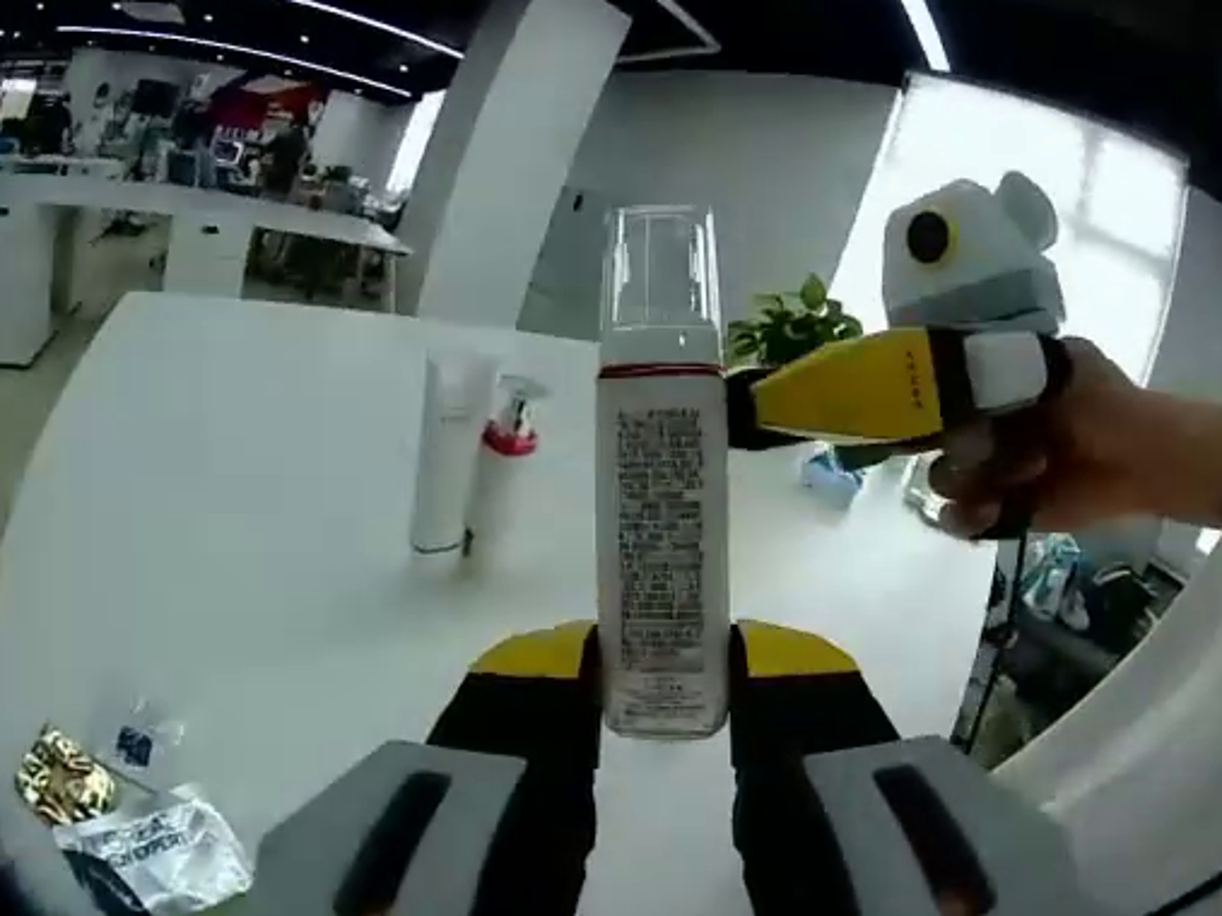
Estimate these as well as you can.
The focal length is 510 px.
From the camera's view, is it untrue that the tube at pixel (x=447, y=456) is not to the right of the upright pump bottle at pixel (x=661, y=502)?
no
If the camera image is displayed rotated a half-turn, which side, right or left, would the upright pump bottle at pixel (x=661, y=502) be on relative to the tube at pixel (x=447, y=456)?
left
Which statement about distance from the camera is true: the tube at pixel (x=447, y=456) is nearer or the upright pump bottle at pixel (x=661, y=502) is nearer?
the upright pump bottle is nearer
